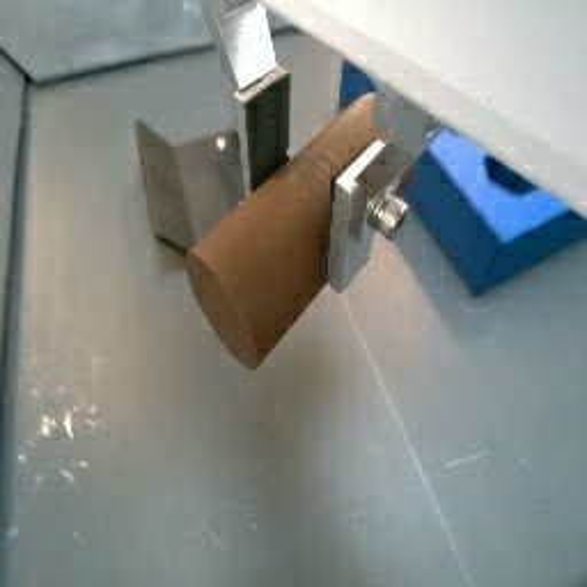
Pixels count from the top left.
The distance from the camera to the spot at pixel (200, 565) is 20.1 cm.
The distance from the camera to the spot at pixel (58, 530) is 20.9 cm.
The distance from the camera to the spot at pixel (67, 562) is 20.1 cm.
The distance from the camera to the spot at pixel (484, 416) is 24.2 cm.
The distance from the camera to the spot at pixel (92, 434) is 23.5 cm.
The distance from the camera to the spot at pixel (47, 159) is 36.4 cm.
